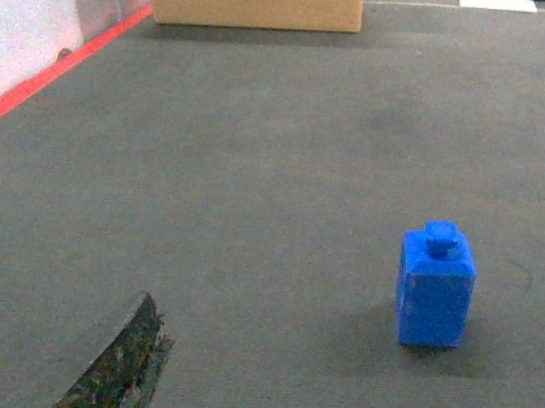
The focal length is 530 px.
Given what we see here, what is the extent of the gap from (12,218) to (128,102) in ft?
1.036

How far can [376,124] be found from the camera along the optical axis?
716mm

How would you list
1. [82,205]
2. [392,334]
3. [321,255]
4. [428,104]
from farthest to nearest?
[428,104] > [82,205] > [321,255] > [392,334]

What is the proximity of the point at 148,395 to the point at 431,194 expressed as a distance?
1.634 feet

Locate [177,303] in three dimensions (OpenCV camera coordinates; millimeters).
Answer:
(-73, 78, 424)

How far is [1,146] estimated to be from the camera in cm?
68.5

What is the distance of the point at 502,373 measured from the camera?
13.65 inches

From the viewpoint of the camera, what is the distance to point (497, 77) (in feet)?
2.907

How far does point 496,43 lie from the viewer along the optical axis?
107.0 cm

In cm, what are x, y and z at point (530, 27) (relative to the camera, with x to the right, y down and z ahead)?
(62.0, -42.8, 120.0)

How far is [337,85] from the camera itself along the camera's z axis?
856mm

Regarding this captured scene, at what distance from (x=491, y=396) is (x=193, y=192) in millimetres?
355

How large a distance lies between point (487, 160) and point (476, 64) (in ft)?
1.361

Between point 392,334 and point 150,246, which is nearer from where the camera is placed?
point 392,334

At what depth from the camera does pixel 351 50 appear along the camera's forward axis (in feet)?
3.375

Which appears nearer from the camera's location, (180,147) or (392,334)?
(392,334)

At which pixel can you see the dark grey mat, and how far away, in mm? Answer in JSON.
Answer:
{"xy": [302, 135], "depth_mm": 691}

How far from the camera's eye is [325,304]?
0.414 metres
